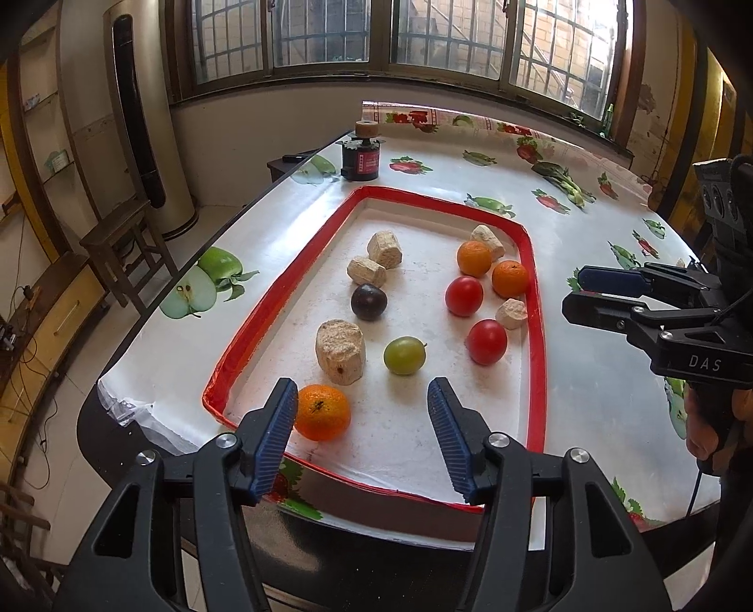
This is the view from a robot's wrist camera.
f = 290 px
Guess how far the red-rimmed tray near (534,301) is from the lens. About 21.7 centimeters
Tell me how far into the scene the green fruit near (404,355) sits, measured from the camera. About 18.3 centimeters
Judging by the image, how wide do you think the green fruit near (404,355) is? About 2.8 centimeters
